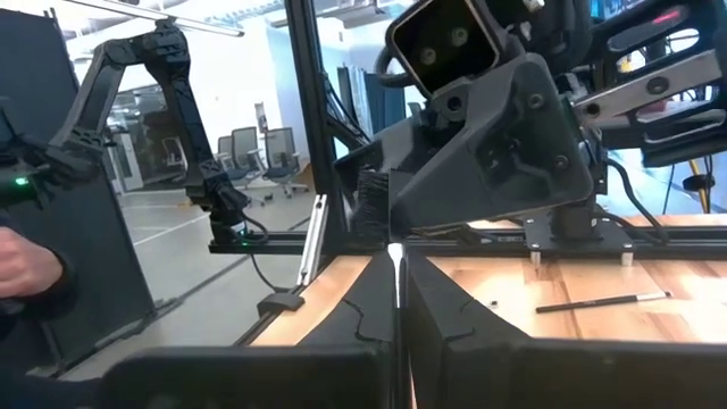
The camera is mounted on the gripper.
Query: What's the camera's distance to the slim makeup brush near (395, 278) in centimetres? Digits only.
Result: 8.8
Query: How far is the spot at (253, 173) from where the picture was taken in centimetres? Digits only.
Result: 445.8
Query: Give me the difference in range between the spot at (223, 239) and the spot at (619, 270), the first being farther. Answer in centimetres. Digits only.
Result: 26.0
